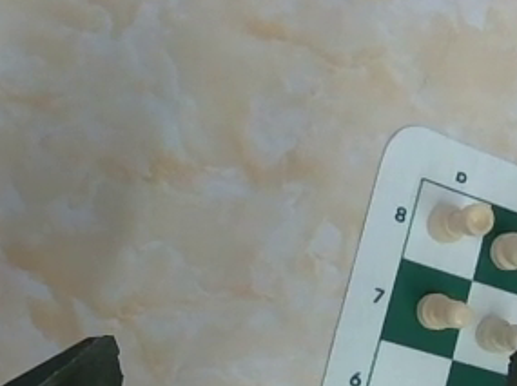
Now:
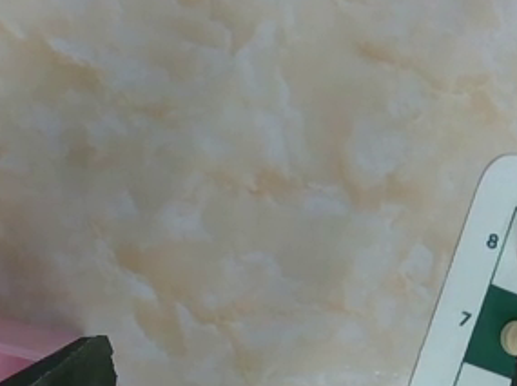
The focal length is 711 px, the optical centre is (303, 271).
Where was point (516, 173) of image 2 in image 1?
[419, 144]
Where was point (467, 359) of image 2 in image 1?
[384, 337]
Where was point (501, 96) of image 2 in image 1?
[398, 68]
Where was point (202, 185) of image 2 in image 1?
[92, 175]
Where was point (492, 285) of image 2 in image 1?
[404, 259]
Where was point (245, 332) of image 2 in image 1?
[150, 325]
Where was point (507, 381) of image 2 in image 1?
[426, 356]
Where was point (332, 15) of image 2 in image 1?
out of view
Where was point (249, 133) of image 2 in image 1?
[139, 118]
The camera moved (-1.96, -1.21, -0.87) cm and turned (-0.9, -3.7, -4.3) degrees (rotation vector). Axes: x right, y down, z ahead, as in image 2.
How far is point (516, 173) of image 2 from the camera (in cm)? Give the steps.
In image 1: (419, 144)
Lens distortion: small
With the camera's turn undone = (419, 144) rotated by (0.9, 3.7, 4.3) degrees = (477, 142)
Shift in x = 477 - 516 = -39 px
Pixels from centre = 477 - 303 = 174 px
Depth = (focal length × move right - pixels from centre × move ahead) / shift = (711 × (-1.96) - 174 × (-0.87)) / (-39) = (-1393.56 - (-151.38)) / (-39) = -1242.18 / (-39) = 31.9 cm
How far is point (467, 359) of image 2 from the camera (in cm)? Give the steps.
In image 1: (384, 337)
Lens distortion: small
With the camera's turn undone = (384, 337) rotated by (0.9, 3.7, 4.3) degrees = (426, 334)
Shift in x = 426 - 467 = -41 px
Pixels from centre = 426 - 303 = 123 px
Depth = (focal length × move right - pixels from centre × move ahead) / shift = (711 × (-1.96) - 123 × (-0.87)) / (-41) = (-1393.56 - (-107.01)) / (-41) = -1286.55 / (-41) = 31.4 cm
